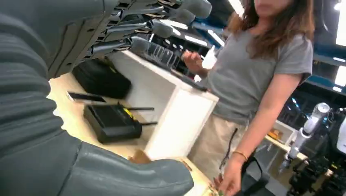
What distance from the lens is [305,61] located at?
0.467 m

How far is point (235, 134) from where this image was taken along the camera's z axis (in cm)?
55.0

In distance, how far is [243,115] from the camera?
54.8cm
